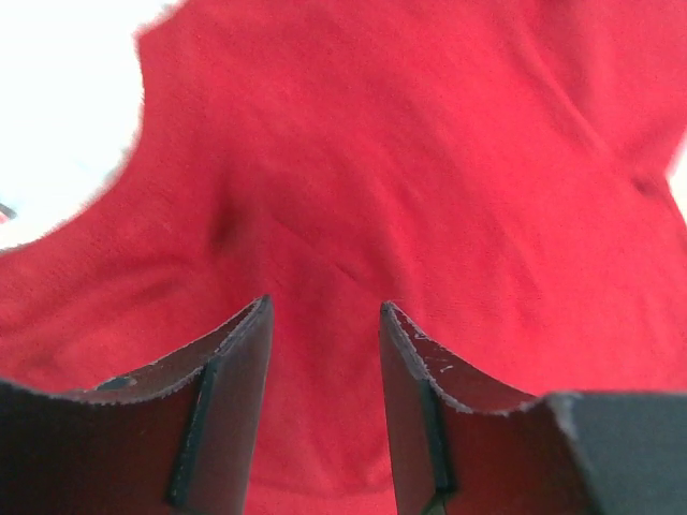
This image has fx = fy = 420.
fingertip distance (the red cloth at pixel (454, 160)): 0.136 meters
